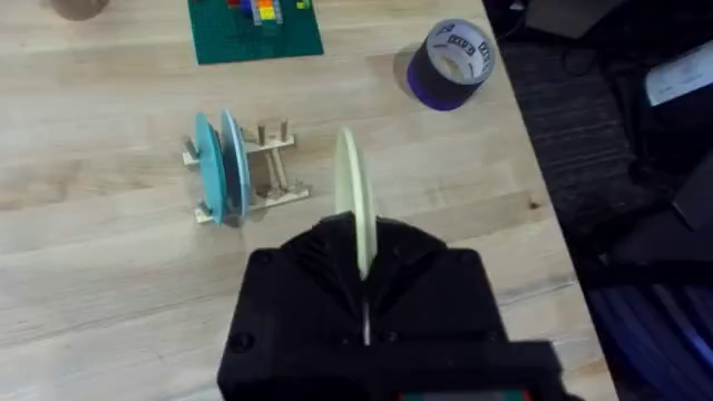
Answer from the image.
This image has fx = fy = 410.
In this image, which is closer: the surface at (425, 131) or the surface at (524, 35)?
For the surface at (425, 131) versus the surface at (524, 35), closer to the camera is the surface at (425, 131).

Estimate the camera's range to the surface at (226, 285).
The surface at (226, 285) has a depth from the camera of 451 millimetres.

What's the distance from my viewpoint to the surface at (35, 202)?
Relative to the camera, the surface at (35, 202) sits at a depth of 429 millimetres.

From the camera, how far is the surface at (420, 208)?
In camera coordinates, the surface at (420, 208) has a depth of 525 millimetres.

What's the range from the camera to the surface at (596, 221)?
The surface at (596, 221) has a depth from the camera of 1648 millimetres.

